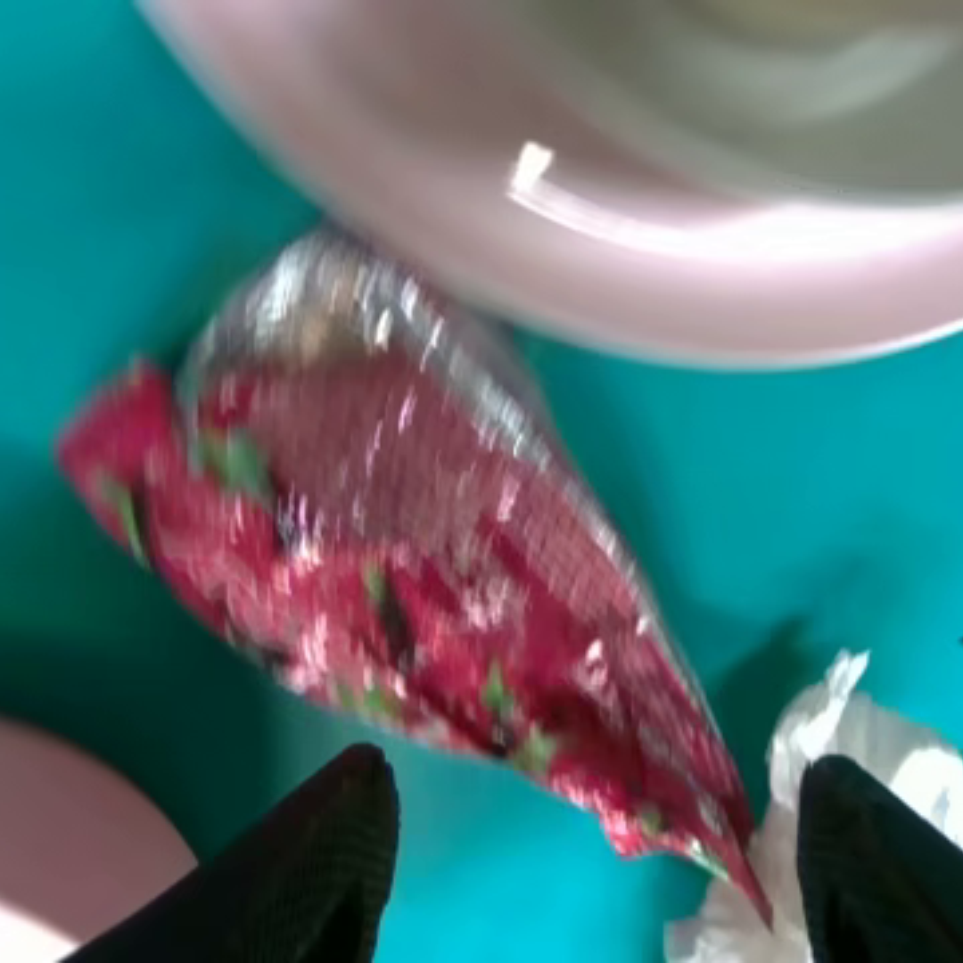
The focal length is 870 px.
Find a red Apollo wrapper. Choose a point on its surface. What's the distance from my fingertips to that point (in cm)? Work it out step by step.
Where the fingertips would meet: pixel (594, 791), depth ≈ 9.5 cm
Red Apollo wrapper: pixel (335, 482), depth ≈ 11.6 cm
Forward = object depth − fingertip depth = 11.6 − 9.5 = 2.1 cm
Right of the fingertips ≈ -3.5 cm
Down from the fingertips ≈ -3.4 cm
Total distance = √(forward² + right² + down²) = √(2.1² + (-3.5)² + (-3.4)²) = 5.3 cm
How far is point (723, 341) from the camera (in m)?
0.13
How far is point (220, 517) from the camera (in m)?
0.12
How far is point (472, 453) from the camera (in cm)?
12.0
